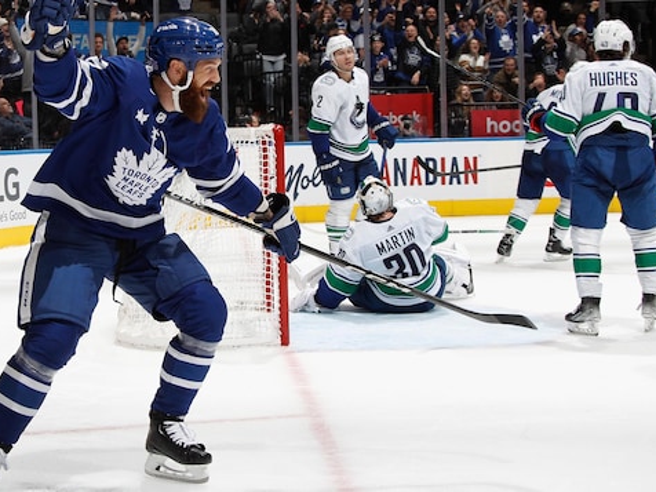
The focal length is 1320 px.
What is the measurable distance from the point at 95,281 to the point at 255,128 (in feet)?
8.54

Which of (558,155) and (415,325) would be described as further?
(558,155)

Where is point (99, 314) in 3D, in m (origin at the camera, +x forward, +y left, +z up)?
(6.38, 1.10, -0.33)

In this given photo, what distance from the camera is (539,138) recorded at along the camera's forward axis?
27.9ft

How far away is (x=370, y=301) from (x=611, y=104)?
56.7 inches

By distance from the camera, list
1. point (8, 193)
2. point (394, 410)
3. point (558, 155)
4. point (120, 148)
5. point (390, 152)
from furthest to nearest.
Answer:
point (390, 152)
point (8, 193)
point (558, 155)
point (394, 410)
point (120, 148)

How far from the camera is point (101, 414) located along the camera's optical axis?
4.21 meters

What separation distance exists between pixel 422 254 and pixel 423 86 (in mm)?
6751

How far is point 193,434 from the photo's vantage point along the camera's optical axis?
3.49m

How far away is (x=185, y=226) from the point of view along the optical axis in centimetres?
574

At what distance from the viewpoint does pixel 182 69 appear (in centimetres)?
326

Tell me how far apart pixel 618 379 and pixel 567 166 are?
12.2ft

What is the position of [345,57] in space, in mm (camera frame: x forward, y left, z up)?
(7802, -101, 1111)

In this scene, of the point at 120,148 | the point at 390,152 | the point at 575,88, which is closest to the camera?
the point at 120,148

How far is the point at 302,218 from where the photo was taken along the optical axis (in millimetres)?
11646

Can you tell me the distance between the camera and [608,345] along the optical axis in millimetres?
5452

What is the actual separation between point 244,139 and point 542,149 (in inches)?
126

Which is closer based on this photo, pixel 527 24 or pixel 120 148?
pixel 120 148

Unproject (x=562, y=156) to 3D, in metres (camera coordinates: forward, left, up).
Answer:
(8.28, -1.46, 0.56)

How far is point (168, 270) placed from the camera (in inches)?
131

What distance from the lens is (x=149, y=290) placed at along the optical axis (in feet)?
11.0

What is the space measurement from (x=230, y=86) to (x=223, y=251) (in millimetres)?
6403

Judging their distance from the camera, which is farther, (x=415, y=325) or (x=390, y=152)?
(x=390, y=152)
